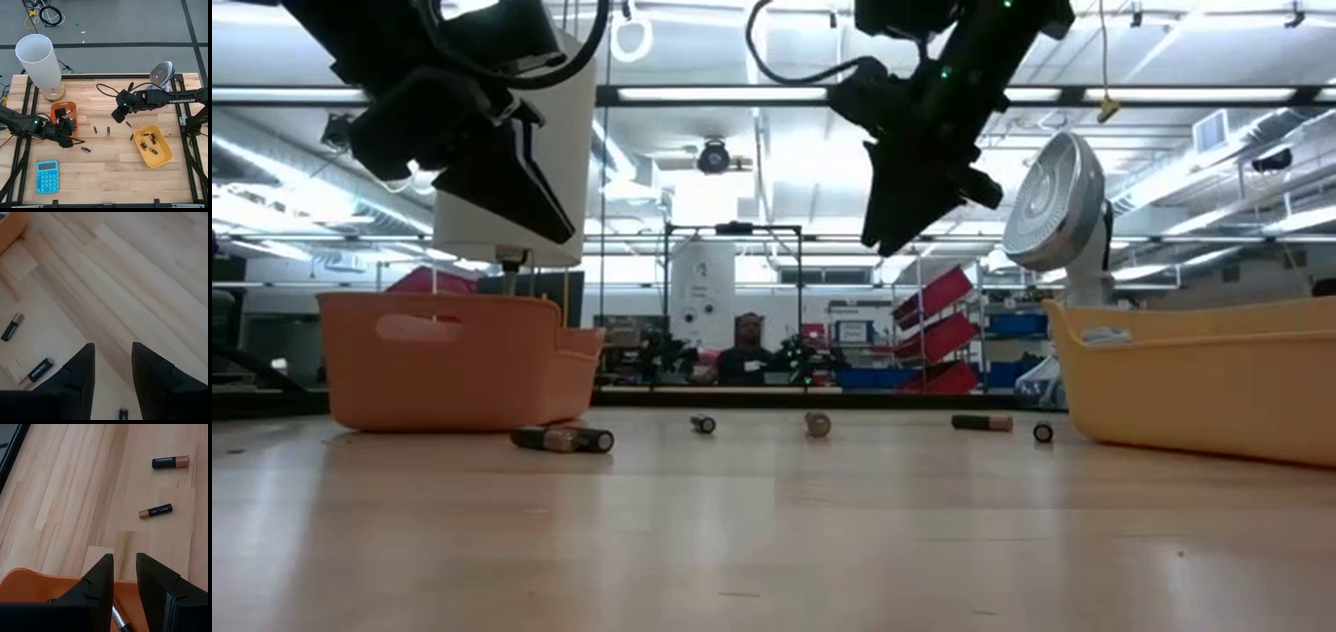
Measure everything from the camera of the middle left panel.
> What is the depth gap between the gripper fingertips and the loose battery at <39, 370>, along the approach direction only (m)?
about 0.104 m
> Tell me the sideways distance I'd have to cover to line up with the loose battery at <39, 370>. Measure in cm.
left 7.7 cm
